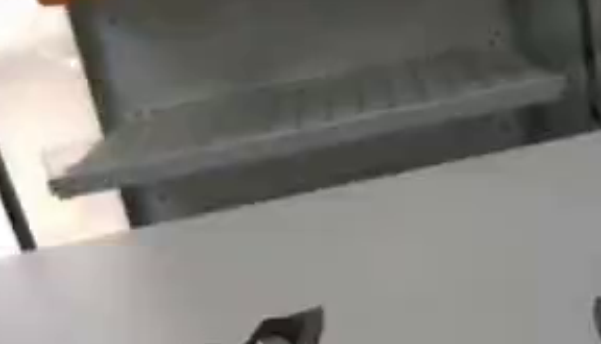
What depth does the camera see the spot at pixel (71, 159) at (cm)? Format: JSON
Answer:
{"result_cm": 136.4}
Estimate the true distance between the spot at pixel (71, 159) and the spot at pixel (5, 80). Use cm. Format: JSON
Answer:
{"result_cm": 61.8}
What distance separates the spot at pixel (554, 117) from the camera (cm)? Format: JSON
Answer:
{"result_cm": 130.1}
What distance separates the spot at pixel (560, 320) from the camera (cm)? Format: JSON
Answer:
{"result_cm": 37.6}
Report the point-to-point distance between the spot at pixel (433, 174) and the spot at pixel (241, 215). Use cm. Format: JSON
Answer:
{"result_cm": 18.8}
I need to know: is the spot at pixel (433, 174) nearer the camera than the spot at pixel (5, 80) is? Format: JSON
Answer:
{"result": true}
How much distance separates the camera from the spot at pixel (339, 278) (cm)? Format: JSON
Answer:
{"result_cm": 50.1}
